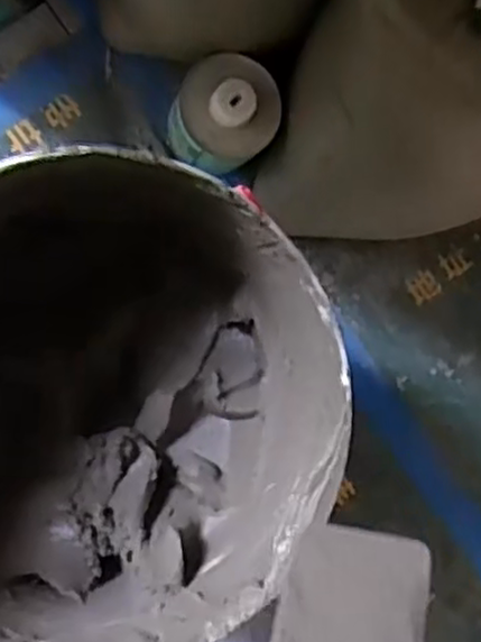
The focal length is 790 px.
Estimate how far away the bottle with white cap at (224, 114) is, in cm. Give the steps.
Edge pixels: (222, 53), (222, 175)
Real size ≈ 12.0 cm
Size in the image = 175 - 53 = 122 px
Distance from the camera = focal length * real size / size in the image = 790 * 12.0 / 122 = 77.7 cm
